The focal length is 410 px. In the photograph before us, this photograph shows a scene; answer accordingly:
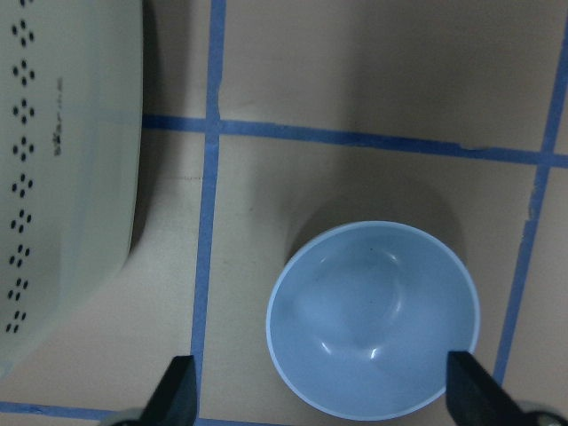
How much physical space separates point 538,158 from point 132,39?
28.6cm

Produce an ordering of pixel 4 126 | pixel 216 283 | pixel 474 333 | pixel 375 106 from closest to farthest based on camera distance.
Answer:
1. pixel 4 126
2. pixel 474 333
3. pixel 375 106
4. pixel 216 283

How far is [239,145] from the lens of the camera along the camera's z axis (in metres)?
0.291

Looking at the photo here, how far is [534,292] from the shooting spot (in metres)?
0.320

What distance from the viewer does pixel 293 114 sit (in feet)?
0.944

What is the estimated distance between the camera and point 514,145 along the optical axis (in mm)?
296

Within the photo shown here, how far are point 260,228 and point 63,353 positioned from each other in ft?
0.599

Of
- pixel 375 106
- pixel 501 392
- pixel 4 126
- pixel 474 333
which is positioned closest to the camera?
pixel 501 392

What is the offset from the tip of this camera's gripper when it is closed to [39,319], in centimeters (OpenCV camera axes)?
(-12.0, -1.2, 1.8)

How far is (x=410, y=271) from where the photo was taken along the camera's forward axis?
0.297m

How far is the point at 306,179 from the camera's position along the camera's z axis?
297 mm

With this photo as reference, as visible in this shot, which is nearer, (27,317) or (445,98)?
(27,317)

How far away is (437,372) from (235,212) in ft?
0.590

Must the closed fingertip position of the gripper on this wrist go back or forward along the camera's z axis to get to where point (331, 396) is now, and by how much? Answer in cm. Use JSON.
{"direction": "forward", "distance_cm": 12.3}

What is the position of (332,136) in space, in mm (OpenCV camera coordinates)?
(33, -56, 291)

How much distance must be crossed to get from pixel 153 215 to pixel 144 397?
0.488 feet

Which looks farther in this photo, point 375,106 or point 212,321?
point 212,321

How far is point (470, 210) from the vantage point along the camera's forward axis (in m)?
0.305

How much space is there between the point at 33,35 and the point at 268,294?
223mm

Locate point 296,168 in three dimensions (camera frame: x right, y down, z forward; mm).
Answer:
(8, -33, 295)

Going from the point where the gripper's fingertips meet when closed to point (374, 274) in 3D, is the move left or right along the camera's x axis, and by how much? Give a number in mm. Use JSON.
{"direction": "right", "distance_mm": 53}

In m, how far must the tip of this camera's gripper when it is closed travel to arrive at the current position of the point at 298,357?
0.133

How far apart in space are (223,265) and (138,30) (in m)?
0.167

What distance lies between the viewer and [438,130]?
293mm

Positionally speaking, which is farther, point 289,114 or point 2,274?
point 289,114

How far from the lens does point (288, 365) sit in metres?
0.276

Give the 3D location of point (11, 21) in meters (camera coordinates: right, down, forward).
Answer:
(-0.095, -0.067, 0.142)
